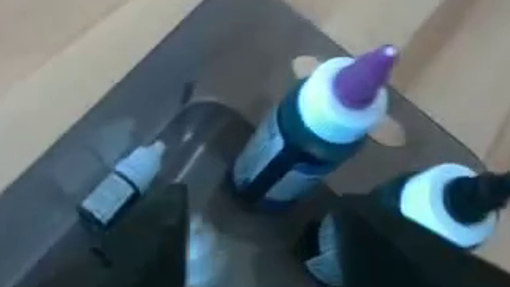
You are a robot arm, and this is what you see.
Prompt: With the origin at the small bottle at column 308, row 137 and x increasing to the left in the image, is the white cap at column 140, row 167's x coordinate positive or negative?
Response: positive

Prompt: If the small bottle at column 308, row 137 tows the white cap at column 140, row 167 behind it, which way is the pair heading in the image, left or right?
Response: right

